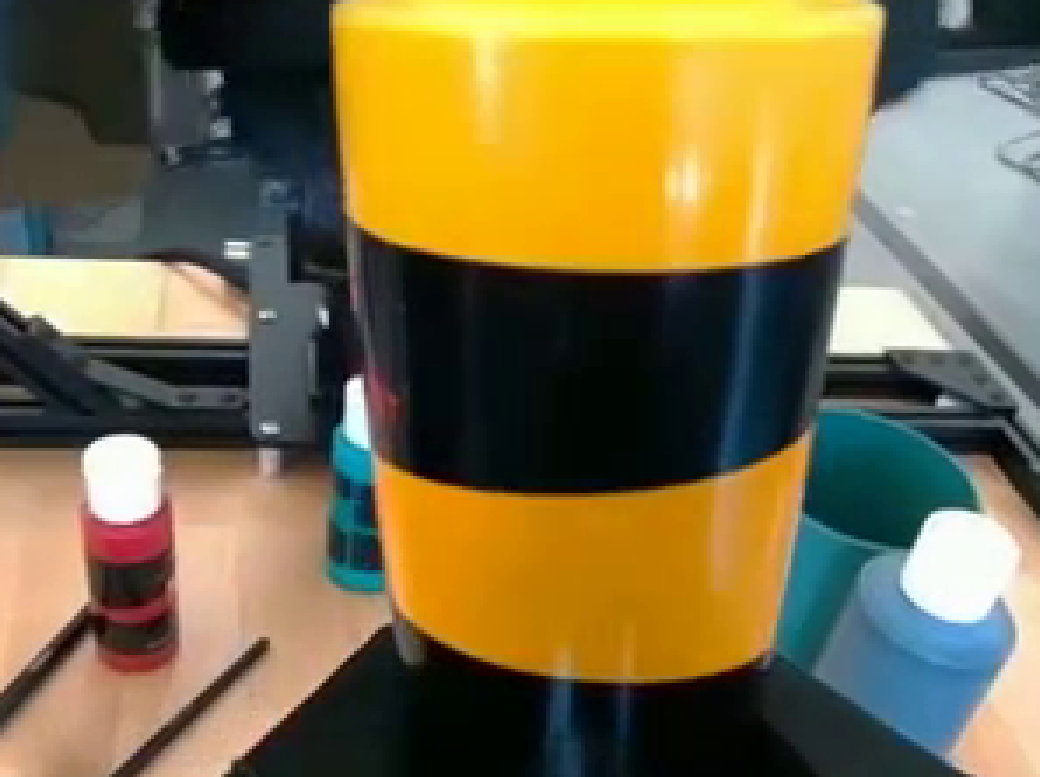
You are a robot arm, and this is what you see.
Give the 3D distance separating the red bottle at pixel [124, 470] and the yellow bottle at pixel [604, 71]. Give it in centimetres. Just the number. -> 37.3
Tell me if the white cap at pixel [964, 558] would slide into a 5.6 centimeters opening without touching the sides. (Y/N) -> Y
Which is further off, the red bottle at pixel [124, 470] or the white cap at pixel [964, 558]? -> red bottle
